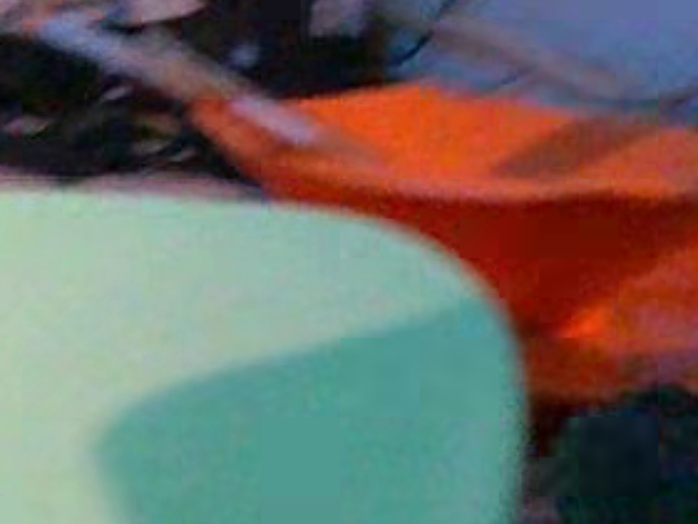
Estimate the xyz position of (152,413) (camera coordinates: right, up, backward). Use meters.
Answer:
(-0.033, -0.025, -0.163)

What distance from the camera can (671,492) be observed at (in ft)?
0.279

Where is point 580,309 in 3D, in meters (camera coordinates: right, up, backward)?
(0.076, -0.016, -0.351)

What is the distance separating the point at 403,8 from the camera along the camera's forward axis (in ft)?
2.376

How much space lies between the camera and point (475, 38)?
0.659 metres

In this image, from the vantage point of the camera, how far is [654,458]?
8.8 cm

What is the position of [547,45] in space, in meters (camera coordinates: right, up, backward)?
(0.112, 0.125, -0.623)

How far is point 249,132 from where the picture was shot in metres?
0.359

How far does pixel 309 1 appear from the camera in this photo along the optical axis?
0.690m

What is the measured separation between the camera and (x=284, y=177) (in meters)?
0.321

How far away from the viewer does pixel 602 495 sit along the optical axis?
9.5 cm

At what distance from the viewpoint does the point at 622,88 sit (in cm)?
56.4
